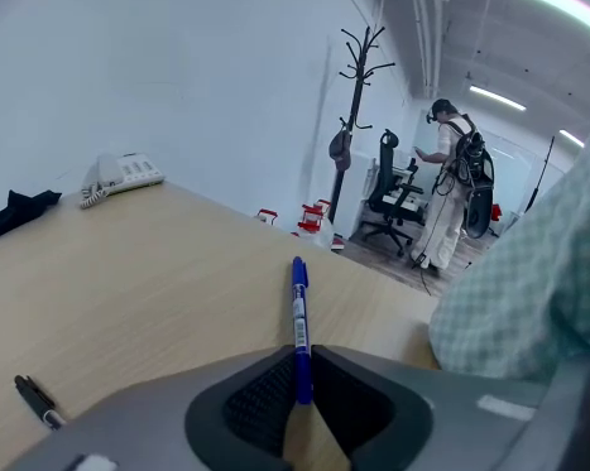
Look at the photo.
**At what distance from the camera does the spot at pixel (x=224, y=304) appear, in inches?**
5.7 in.

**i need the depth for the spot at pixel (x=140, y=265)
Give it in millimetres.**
171 mm.

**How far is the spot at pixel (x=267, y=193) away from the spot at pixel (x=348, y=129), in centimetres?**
68.4 cm.

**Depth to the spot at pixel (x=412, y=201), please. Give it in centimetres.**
174.7 cm.

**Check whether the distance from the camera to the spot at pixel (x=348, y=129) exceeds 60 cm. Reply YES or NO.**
YES.

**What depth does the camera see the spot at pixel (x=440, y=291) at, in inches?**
54.8 in.

